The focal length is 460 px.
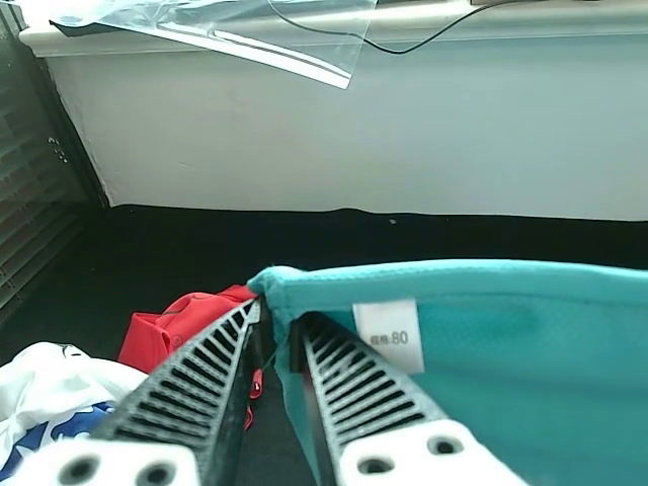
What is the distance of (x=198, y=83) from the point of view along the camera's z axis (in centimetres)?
92.1

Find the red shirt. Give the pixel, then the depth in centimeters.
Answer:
[183, 323], 54.3 centimeters

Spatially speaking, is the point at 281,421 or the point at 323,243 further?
the point at 323,243

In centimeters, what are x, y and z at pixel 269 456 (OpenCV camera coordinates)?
(-4.0, 20.8, 43.8)

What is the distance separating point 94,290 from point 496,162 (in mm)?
789

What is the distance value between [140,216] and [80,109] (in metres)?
0.260

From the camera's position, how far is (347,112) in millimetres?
905

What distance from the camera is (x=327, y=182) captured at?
100.3 centimetres

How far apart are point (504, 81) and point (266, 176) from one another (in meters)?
0.505

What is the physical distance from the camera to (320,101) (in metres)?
0.902

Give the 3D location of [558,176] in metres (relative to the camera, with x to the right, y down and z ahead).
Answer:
(0.480, -0.115, 0.904)

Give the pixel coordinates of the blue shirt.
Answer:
(485, 355)

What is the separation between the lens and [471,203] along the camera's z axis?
0.969m

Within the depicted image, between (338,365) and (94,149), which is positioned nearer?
(338,365)

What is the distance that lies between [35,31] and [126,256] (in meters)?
0.453

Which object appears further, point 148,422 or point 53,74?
point 53,74

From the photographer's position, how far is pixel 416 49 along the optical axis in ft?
2.677

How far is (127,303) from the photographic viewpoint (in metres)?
0.783

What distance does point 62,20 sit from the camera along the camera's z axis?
80.8cm
